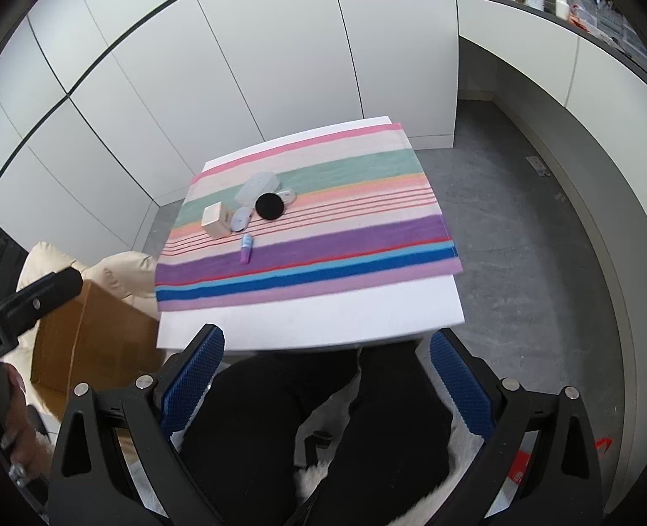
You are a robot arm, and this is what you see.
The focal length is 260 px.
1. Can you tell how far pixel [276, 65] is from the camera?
0.752 m
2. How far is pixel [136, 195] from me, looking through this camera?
1.232 m
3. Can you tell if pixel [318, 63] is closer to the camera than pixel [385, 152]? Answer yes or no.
no
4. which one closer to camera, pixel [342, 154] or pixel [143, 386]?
pixel [143, 386]
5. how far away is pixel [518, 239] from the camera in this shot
0.785 m
